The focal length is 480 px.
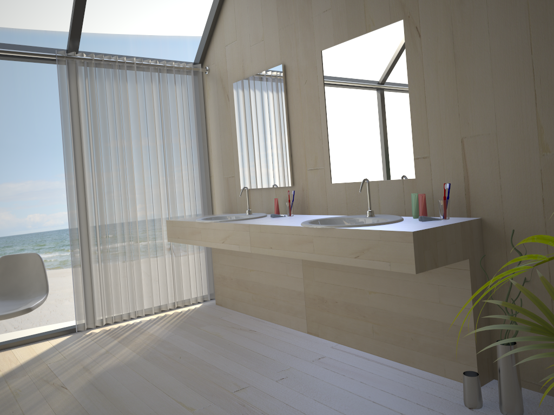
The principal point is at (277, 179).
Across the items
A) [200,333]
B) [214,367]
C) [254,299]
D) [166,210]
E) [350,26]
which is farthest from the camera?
[166,210]

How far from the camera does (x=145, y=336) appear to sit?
3366 millimetres

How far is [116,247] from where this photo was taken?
12.1 feet

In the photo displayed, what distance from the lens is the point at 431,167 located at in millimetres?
2496

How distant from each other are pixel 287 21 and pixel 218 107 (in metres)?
1.11

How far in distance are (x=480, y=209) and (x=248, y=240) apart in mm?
1338

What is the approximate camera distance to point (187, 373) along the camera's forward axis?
2.65 metres

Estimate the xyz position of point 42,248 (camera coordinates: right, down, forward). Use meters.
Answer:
(-6.19, 1.85, 12.64)

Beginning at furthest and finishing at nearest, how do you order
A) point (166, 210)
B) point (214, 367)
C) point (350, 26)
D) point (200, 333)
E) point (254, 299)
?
point (166, 210), point (254, 299), point (200, 333), point (350, 26), point (214, 367)

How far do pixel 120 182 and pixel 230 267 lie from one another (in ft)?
3.65

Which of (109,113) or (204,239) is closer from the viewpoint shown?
(204,239)

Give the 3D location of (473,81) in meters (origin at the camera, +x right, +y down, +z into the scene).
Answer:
(0.94, -0.47, 2.29)

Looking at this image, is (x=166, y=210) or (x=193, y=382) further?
(x=166, y=210)

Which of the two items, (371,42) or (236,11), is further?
(236,11)

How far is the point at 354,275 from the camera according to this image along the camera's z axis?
2.79 m

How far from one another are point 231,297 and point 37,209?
10.6 m

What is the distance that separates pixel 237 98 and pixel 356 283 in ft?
6.03

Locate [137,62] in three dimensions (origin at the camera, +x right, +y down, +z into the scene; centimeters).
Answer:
(-113, -94, 387)

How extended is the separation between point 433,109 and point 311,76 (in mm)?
975

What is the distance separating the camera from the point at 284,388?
2365 millimetres

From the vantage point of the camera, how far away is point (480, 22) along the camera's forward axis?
224 centimetres

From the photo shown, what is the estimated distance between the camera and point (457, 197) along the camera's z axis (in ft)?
7.83

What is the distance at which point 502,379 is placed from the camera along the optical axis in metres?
1.95
